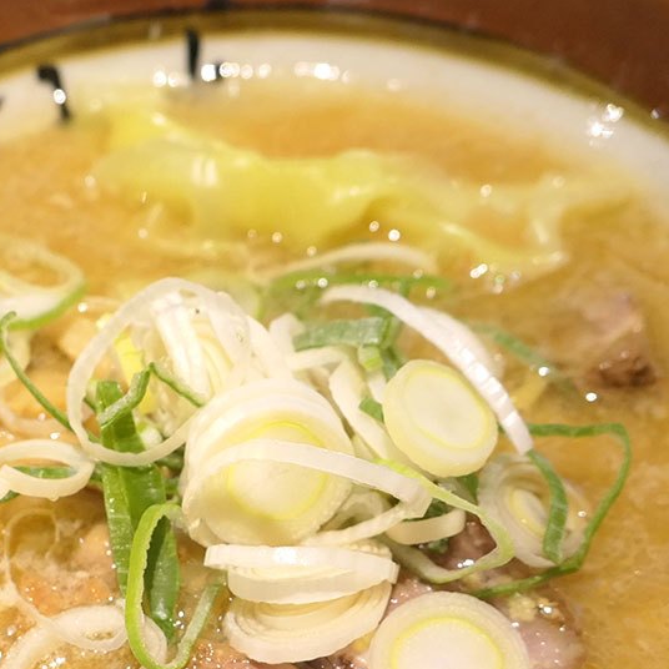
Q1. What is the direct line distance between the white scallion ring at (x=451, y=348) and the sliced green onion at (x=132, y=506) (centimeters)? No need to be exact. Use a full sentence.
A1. The estimated distance from the sliced green onion at (x=132, y=506) to the white scallion ring at (x=451, y=348) is 5 centimetres.

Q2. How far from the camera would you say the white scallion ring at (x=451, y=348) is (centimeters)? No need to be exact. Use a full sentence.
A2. Judging by eye, the white scallion ring at (x=451, y=348) is 17 centimetres from the camera.

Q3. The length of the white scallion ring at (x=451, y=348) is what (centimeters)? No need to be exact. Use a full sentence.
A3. Taking its longest dimension, the white scallion ring at (x=451, y=348) measures about 3 centimetres.

